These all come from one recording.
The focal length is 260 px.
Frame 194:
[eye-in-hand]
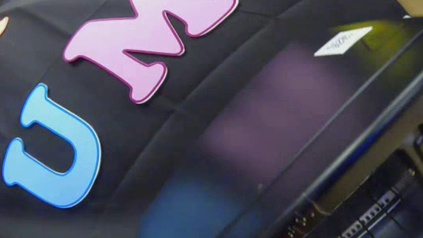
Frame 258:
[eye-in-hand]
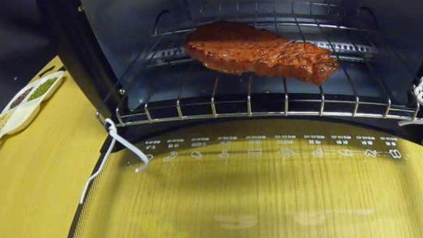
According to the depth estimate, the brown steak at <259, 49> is 15.8cm from the camera.
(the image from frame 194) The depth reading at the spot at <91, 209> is 62.7cm.
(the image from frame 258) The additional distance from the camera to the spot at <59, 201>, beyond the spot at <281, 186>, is 3.8cm.
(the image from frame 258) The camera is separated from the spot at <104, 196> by 19.4cm.
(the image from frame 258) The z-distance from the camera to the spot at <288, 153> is 18.5cm.
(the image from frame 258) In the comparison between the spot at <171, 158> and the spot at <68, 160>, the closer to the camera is the spot at <171, 158>.
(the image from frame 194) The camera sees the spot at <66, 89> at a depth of 58.0cm.
